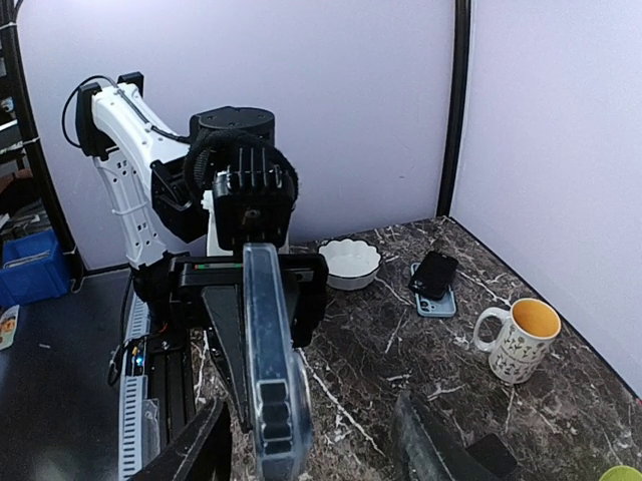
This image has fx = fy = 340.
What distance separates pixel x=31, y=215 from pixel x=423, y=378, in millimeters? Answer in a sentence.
Pixel x=31, y=215 and pixel x=423, y=378 sit about 1329 millimeters from each other.
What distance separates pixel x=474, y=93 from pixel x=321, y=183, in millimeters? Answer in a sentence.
Pixel x=474, y=93 and pixel x=321, y=183 sit about 462 millimeters from each other.
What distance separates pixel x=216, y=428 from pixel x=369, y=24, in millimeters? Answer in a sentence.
Pixel x=216, y=428 and pixel x=369, y=24 sit about 803 millimeters from each other.
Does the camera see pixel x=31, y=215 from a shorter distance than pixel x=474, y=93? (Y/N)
N
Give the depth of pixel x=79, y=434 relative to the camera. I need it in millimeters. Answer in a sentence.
The distance from the camera to pixel x=79, y=434 is 393 millimeters.
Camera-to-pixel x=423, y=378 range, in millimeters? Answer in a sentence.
From where the picture was taken, pixel x=423, y=378 is about 500 millimeters away.
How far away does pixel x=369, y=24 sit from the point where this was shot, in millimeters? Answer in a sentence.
Pixel x=369, y=24 lies at roughly 657 millimeters from the camera.
